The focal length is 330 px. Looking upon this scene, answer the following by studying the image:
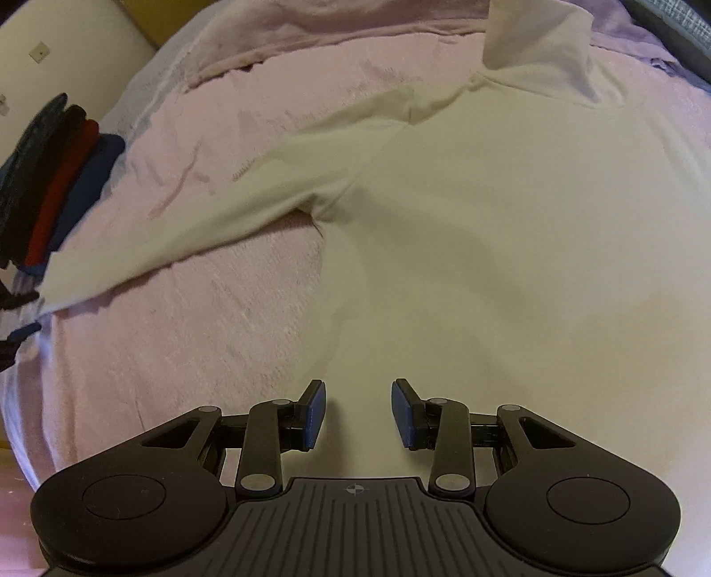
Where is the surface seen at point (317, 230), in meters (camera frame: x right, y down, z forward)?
(-0.018, -0.045, 0.186)

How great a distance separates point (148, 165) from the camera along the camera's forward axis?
1.046ft

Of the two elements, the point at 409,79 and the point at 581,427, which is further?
the point at 409,79

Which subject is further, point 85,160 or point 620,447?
point 85,160

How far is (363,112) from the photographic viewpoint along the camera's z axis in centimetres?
22.2

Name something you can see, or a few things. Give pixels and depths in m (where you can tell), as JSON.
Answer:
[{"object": "pink bedspread", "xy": [200, 346], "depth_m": 0.170}, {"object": "cream long-sleeved shirt", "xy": [511, 213]}]

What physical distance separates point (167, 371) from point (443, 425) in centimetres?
15.8

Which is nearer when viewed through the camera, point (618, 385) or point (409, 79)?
point (618, 385)

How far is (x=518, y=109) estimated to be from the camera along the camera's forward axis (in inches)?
7.32

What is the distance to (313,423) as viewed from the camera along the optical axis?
0.311ft

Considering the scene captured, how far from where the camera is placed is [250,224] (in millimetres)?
199

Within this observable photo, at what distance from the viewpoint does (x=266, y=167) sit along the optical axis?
8.74 inches

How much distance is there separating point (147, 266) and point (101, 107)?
753mm

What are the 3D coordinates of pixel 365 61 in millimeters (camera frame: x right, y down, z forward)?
(16, -247, 265)

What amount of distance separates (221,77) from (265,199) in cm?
30.4

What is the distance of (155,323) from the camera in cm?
18.7

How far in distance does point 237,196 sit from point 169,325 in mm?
99

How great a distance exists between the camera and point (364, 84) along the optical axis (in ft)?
0.809
